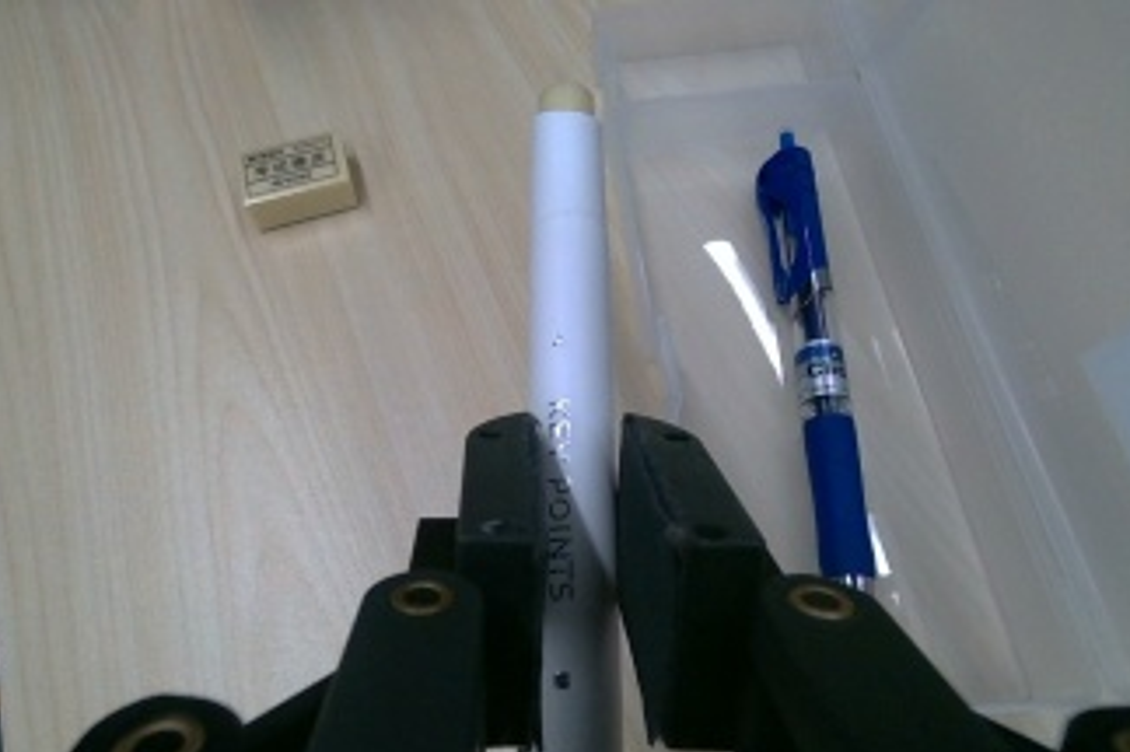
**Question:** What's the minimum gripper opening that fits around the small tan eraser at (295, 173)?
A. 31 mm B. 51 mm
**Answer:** A. 31 mm

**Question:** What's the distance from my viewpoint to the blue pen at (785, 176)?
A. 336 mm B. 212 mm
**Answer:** B. 212 mm

